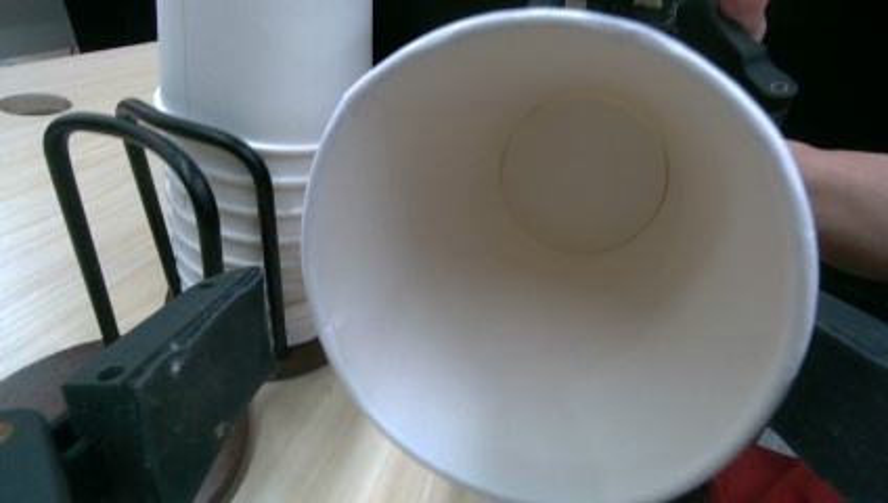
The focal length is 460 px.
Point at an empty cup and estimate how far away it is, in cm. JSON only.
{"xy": [564, 260], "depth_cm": 15.7}
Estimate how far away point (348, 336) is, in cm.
7.8
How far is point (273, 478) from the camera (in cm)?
19.3
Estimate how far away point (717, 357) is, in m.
0.067
